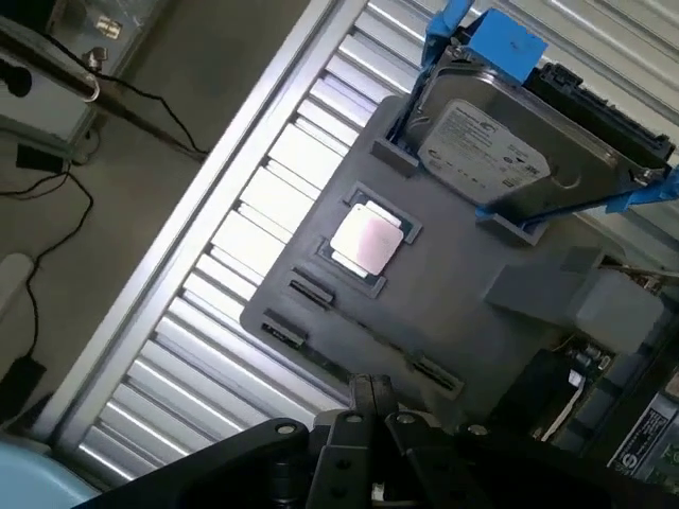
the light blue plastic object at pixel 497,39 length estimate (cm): 3
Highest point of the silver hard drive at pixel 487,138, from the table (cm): 15
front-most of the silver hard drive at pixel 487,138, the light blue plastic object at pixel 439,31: light blue plastic object
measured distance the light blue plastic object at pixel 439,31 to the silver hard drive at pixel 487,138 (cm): 6
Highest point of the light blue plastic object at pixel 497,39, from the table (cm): 16
